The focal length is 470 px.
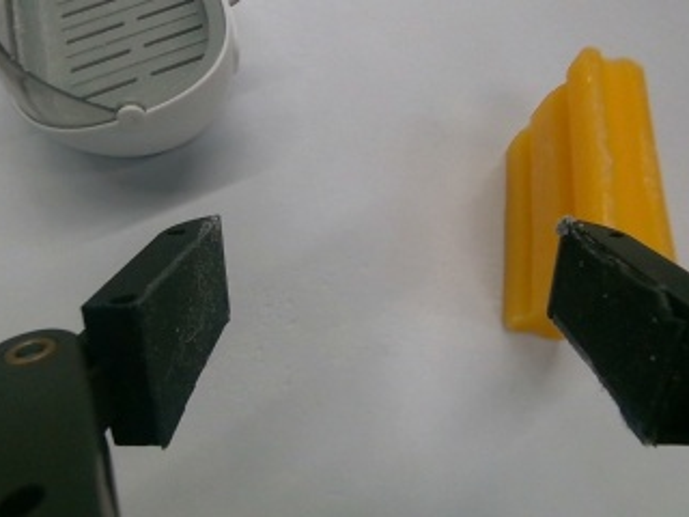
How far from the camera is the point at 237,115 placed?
23.3cm

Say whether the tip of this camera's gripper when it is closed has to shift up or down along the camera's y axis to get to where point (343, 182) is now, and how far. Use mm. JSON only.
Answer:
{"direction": "up", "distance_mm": 32}

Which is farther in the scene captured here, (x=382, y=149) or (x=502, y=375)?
(x=382, y=149)

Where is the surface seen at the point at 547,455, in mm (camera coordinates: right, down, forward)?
(82, 79, 184)

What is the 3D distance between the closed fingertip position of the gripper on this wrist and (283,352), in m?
0.10

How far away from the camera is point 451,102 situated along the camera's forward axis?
0.26 meters

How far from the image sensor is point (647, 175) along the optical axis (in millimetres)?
165

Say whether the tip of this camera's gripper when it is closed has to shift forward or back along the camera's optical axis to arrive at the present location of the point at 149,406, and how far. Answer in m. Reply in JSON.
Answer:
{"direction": "back", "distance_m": 0.031}

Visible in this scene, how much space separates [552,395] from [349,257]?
0.10 meters

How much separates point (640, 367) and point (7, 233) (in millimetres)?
221

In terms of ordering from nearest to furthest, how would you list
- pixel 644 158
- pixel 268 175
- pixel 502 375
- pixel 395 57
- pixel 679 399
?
pixel 679 399 < pixel 644 158 < pixel 502 375 < pixel 268 175 < pixel 395 57

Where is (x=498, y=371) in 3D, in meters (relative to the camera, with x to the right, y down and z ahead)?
(0.065, 0.048, 0.196)

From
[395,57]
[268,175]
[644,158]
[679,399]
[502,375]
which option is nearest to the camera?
[679,399]

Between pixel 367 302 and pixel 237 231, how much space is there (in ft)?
0.21

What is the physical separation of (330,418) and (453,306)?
72 millimetres

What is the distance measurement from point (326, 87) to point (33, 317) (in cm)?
17.2

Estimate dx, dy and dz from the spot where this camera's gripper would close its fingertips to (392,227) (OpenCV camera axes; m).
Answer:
(0.015, -0.010, 0.111)

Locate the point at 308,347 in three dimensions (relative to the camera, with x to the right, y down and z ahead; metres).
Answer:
(-0.014, 0.036, 0.188)

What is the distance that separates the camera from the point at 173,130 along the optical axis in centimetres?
18.4

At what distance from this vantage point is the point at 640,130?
6.85 inches

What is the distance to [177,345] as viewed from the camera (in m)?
0.09

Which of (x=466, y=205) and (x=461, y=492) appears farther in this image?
(x=466, y=205)

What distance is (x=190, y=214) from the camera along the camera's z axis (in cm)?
20.7

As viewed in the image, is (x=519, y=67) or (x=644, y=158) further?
(x=519, y=67)

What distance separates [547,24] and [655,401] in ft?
0.98

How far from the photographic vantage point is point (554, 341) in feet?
0.67

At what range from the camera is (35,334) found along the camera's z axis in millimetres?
76
